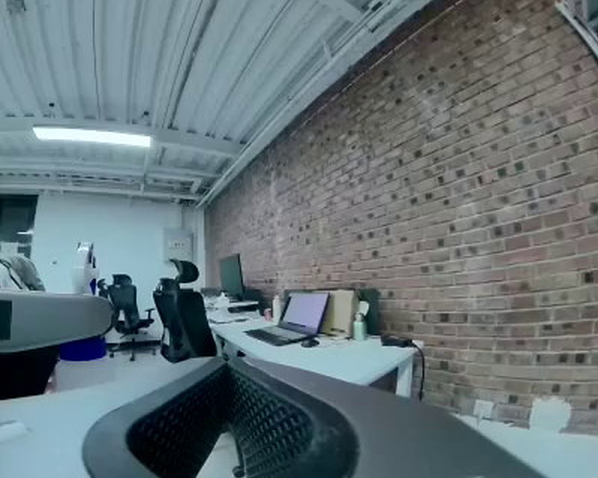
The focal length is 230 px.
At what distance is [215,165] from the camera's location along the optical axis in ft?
9.775

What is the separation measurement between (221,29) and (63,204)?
3375 mm

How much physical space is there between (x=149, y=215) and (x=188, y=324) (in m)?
2.857

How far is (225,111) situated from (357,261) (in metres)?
1.915

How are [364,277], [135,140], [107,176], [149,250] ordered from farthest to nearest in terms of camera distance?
[149,250]
[107,176]
[135,140]
[364,277]

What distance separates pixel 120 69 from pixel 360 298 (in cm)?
239.6

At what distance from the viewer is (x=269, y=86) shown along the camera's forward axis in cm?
188.7

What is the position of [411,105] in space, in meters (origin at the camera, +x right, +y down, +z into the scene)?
(0.652, -0.712, 1.158)

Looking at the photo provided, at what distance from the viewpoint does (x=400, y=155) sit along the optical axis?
1.226m

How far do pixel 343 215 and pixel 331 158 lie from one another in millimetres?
424

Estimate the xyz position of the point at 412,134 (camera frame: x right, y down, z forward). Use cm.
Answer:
(63.2, -54.6, 116.8)

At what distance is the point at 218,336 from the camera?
1.420 meters

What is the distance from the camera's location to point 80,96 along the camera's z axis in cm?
119.1

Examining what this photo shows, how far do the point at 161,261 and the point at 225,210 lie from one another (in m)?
1.389

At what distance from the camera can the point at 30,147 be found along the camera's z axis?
4.434 ft

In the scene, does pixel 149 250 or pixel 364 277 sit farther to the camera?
pixel 149 250

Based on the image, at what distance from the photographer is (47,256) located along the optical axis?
196.8cm

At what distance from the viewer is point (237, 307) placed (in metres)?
1.934

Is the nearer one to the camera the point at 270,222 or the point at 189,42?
the point at 189,42

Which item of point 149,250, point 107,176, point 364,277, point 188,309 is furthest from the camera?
point 149,250

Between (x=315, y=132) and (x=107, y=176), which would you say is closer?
(x=315, y=132)

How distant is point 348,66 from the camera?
1440 millimetres

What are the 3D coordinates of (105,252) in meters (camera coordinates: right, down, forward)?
(-2.848, 0.212, 2.567)
